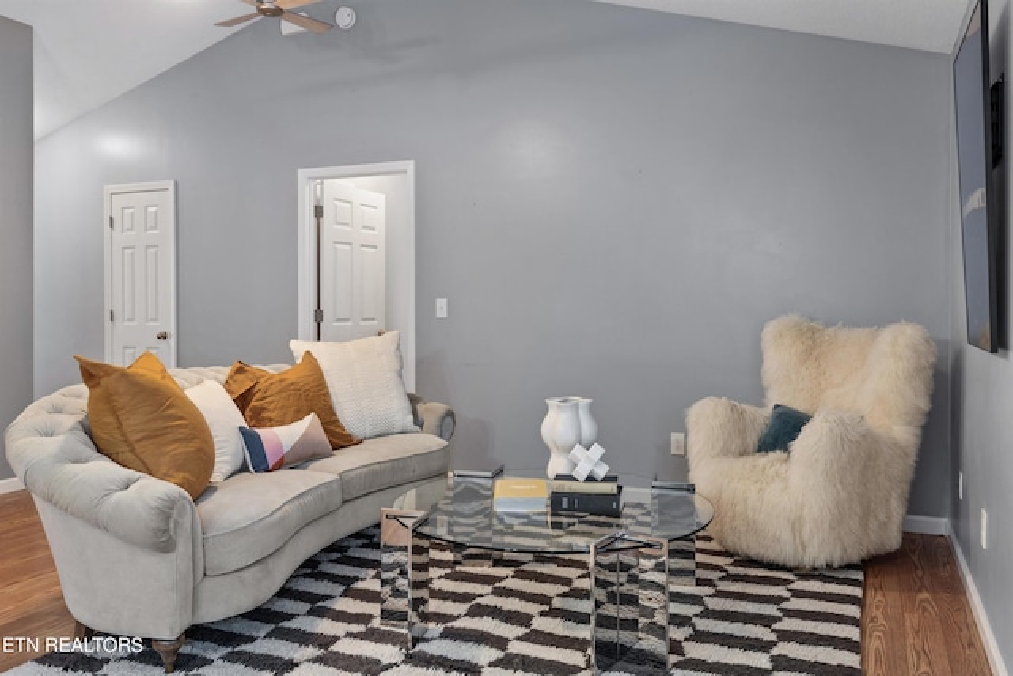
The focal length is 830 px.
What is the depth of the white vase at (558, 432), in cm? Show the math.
Edges: (553, 397), (553, 478)
Physical size ≈ 30.1 cm
Apparent size = 478 - 397 = 81 px
Distance = focal length · physical size / apparent size = 830 · 30.1 / 81 = 308.4 cm
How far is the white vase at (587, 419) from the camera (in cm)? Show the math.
Edges: (579, 396), (588, 447)
Physical size ≈ 19.2 cm
Apparent size = √((588 - 579)² + (447 - 396)²) = 52 px
Distance = focal length · physical size / apparent size = 830 · 19.2 / 52 = 306.5 cm
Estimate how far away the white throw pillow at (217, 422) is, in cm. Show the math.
Edges: (205, 379), (232, 475)
Physical size ≈ 36.5 cm
Apparent size = √((232 - 205)² + (475 - 379)²) = 100 px
Distance = focal length · physical size / apparent size = 830 · 36.5 / 100 = 302.9 cm
